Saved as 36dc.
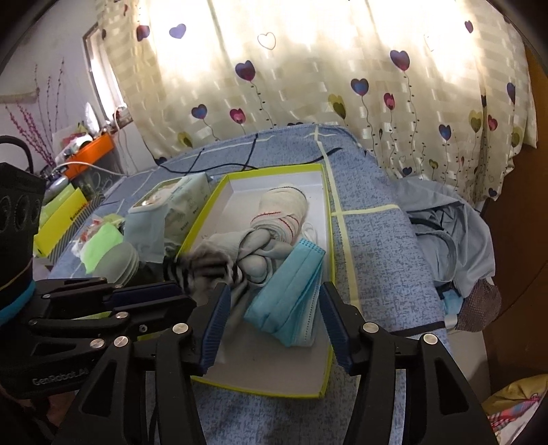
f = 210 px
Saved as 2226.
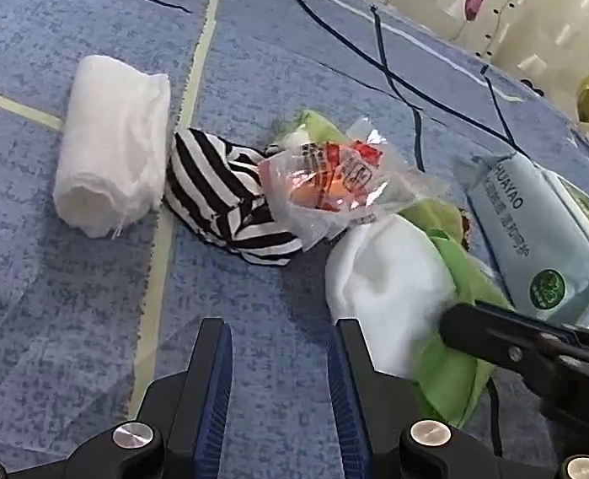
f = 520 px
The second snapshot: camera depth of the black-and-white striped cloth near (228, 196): 0.204 m
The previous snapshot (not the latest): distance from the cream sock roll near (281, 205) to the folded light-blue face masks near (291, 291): 0.094 m
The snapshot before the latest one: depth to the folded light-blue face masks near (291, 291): 0.148 m
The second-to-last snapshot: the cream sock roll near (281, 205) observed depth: 0.211 m
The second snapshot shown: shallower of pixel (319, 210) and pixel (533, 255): pixel (319, 210)
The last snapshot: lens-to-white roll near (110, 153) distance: 0.186 m
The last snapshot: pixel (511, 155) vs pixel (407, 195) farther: pixel (511, 155)
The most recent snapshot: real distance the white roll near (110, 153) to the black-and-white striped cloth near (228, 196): 0.049 m
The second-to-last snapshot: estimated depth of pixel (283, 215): 0.202 m
